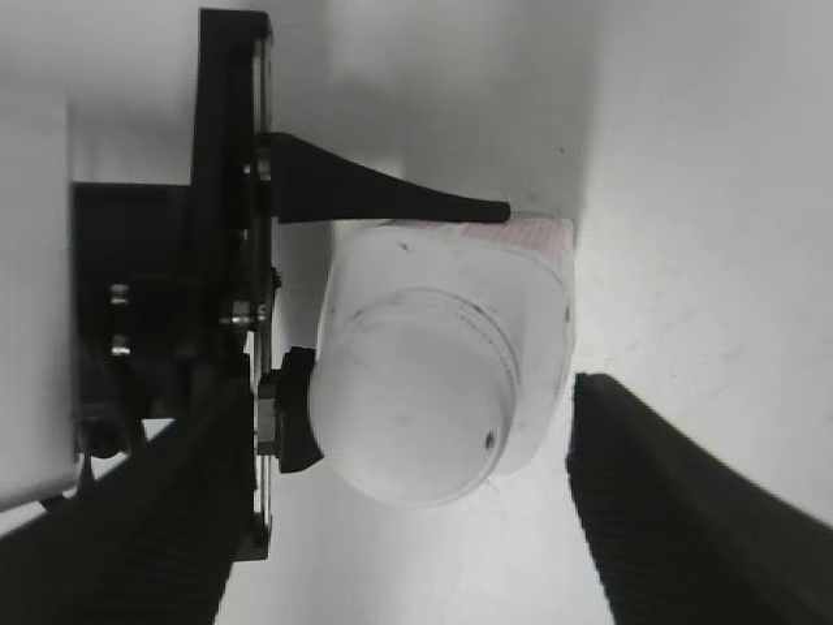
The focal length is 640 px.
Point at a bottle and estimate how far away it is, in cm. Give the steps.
Location: (534, 279)
Endpoints: (441, 224), (441, 503)
Span in pixels = 503 - 224 = 279 px
Physical span ≈ 5.9 cm
Depth = focal length * physical span / span in pixels = 640 * 5.9 / 279 = 13.5 cm
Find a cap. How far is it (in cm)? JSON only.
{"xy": [417, 397], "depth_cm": 11.5}
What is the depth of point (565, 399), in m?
0.242
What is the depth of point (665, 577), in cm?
8.2
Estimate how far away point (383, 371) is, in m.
0.116
